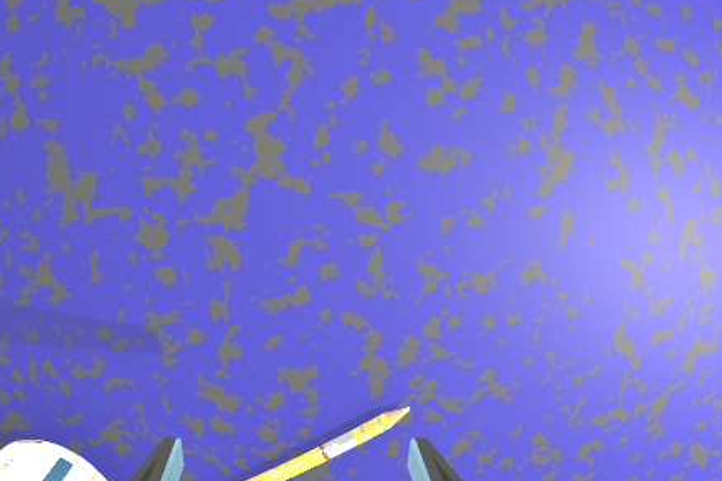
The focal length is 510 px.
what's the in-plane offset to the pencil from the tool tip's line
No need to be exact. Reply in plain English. In its own frame, the gripper should go toward the pencil by 1 cm right and 5 cm down.
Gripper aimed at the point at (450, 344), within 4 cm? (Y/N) N
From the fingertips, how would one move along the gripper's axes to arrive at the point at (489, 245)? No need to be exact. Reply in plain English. In gripper coordinates, the offset from the fingertips to the point at (489, 245) is 8 cm right, 4 cm up and 7 cm forward.
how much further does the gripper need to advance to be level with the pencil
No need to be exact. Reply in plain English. The fingertips would draw level with the pencil after a forward move of 6 cm.
